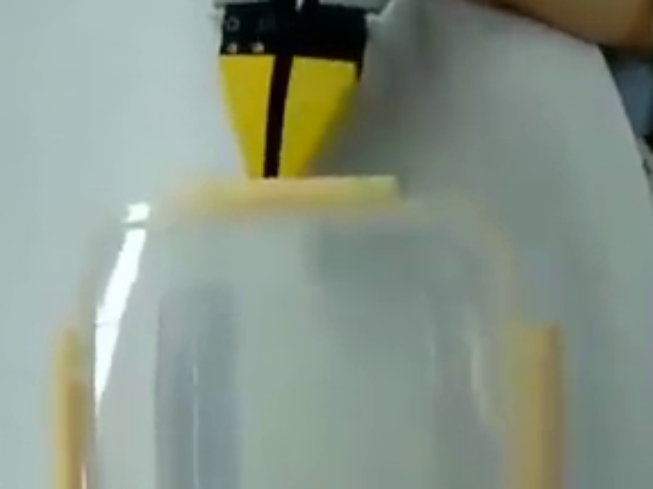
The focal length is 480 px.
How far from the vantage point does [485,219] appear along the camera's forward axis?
0.754ft

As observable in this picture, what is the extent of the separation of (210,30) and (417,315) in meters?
0.198

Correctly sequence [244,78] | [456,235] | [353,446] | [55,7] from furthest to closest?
[55,7], [456,235], [353,446], [244,78]

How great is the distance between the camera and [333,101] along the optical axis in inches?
5.63

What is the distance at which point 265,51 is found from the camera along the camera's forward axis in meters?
0.146

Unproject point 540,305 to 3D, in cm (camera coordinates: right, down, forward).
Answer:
(10.5, 2.6, 21.7)

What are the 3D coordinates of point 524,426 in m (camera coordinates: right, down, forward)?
(0.094, 0.080, 0.198)

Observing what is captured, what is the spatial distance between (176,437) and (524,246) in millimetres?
188

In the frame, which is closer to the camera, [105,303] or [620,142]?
[105,303]

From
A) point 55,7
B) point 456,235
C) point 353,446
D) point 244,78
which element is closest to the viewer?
point 244,78

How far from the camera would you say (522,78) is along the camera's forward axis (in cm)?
26.3

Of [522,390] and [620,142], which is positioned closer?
[522,390]

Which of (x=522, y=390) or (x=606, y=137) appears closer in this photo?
(x=522, y=390)

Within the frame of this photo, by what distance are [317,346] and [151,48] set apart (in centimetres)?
19.6

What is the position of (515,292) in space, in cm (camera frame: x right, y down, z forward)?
(9.1, 2.0, 21.8)

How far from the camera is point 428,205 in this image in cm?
23.0

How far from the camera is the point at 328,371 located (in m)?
0.202

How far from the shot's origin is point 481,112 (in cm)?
25.1

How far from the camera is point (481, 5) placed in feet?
0.927

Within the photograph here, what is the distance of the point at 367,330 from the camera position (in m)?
0.209

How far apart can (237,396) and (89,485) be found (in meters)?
0.082

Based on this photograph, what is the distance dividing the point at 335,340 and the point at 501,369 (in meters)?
0.079

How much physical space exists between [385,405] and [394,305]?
0.146 feet
